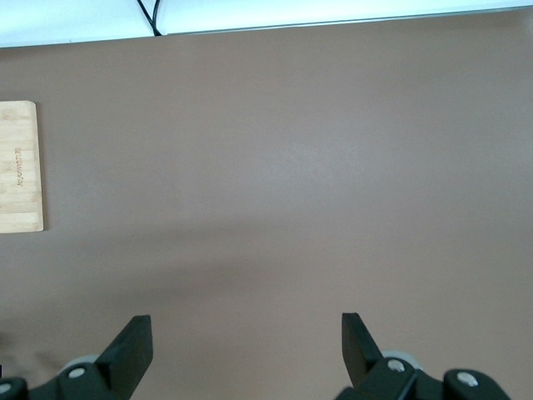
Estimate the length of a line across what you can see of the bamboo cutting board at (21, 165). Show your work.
Physical span ≈ 24.1 cm
Opposite edges: (21, 101), (21, 232)
Apparent span = 232 - 101 = 131 px
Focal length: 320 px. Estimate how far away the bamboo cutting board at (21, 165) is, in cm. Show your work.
Distance = focal length * physical span / apparent span = 320 * 24.1 / 131 = 58.9 cm
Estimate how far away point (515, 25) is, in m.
0.60
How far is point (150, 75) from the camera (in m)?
0.60
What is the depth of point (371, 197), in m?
0.61
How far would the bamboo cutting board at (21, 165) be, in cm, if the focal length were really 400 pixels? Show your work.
Distance = focal length * physical span / apparent span = 400 * 24.1 / 131 = 73.6 cm
